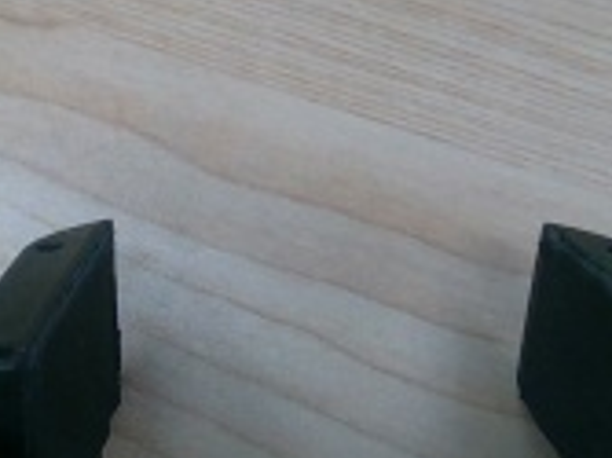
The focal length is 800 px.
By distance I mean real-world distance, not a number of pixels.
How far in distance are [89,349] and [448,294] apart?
58mm

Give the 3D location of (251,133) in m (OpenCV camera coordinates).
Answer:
(-0.009, -0.016, 0.132)

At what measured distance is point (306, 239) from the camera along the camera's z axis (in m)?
0.12

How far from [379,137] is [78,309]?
0.07 m

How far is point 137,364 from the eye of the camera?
0.11 m

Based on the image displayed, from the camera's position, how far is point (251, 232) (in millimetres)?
122

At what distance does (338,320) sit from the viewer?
0.380 ft

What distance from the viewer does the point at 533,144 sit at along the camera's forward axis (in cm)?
13.4

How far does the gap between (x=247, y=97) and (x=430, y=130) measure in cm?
3.1

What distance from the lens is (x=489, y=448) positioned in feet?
0.35

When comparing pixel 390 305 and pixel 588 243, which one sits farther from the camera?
pixel 390 305

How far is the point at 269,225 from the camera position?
0.12m

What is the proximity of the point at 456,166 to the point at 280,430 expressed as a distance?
0.170 feet

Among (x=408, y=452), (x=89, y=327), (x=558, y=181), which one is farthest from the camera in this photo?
(x=558, y=181)

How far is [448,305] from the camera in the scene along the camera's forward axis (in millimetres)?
118

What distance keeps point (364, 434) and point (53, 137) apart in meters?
0.07

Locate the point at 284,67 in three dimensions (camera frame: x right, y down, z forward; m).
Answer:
(-0.004, -0.028, 0.139)

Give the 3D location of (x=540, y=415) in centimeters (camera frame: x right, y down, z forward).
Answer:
(3.1, 2.5, 10.6)

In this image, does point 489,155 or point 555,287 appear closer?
point 555,287

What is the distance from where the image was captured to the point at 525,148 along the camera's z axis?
0.13 metres

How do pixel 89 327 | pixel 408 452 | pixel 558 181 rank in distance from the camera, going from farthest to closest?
pixel 558 181, pixel 408 452, pixel 89 327

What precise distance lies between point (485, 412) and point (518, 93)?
0.06m
